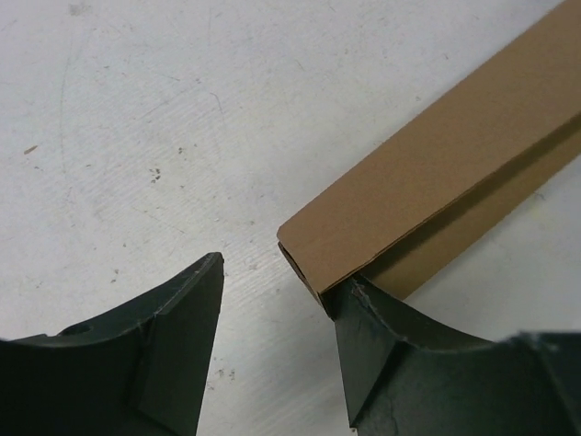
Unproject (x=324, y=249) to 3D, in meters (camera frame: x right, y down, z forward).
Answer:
(0.013, 0.012, 0.140)

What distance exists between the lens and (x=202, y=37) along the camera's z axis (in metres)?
0.29

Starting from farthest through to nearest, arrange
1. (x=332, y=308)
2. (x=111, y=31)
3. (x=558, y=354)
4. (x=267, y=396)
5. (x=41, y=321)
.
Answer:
(x=111, y=31) → (x=41, y=321) → (x=267, y=396) → (x=332, y=308) → (x=558, y=354)

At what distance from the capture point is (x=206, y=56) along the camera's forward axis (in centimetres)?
28.5

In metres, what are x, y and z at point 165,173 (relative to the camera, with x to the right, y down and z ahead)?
(-0.093, -0.033, 0.269)

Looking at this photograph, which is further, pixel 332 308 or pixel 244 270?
pixel 244 270

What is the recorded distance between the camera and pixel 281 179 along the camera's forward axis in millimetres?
258

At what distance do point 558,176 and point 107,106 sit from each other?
13.07 inches

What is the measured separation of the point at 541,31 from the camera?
0.14 m

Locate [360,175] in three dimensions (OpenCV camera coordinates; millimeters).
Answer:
(29, -17, 149)

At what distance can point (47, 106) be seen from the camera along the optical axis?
0.963ft

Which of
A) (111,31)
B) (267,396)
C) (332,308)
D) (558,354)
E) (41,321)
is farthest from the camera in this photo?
(111,31)

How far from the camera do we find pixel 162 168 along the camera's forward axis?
0.887 ft

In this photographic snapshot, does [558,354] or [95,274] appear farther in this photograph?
[95,274]

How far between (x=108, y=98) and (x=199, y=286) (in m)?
0.24

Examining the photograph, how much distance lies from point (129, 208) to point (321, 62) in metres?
0.18

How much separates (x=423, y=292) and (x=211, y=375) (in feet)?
0.49

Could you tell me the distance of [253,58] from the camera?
28.0 cm

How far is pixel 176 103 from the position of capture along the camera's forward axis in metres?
0.28

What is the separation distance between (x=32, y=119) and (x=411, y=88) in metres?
0.30

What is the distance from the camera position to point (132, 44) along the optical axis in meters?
0.30

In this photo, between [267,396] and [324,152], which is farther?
[324,152]

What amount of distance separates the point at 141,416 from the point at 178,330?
2.4 centimetres
